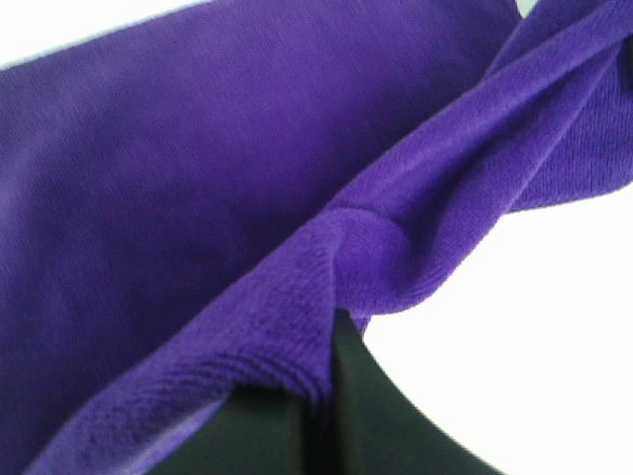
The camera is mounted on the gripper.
Tell me the distance between the camera and the spot at pixel (18,15). Measure in inches. Leave out the unit.
=> 8.1
How far is the spot at pixel (551,426) from me, looking through this camera in inches? Leave out the unit.
=> 10.2
Report the depth value at the spot at pixel (504,338). Measure in inches. Leave out the unit.
=> 10.2
What's the camera's distance to the spot at pixel (518,334) in inches? Leave out the unit.
=> 10.3
